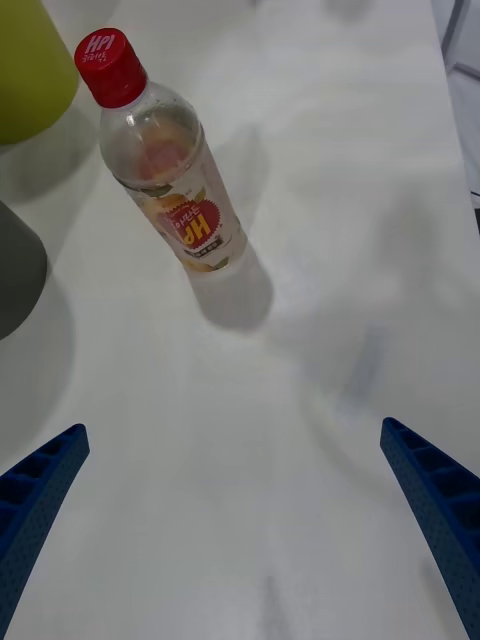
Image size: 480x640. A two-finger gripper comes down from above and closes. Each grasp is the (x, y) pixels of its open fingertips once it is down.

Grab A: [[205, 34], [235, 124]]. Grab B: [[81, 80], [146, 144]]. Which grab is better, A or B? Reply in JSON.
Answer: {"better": "B", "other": "misses"}

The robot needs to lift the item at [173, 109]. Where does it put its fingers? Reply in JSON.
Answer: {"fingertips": [[96, 135], [172, 79]]}

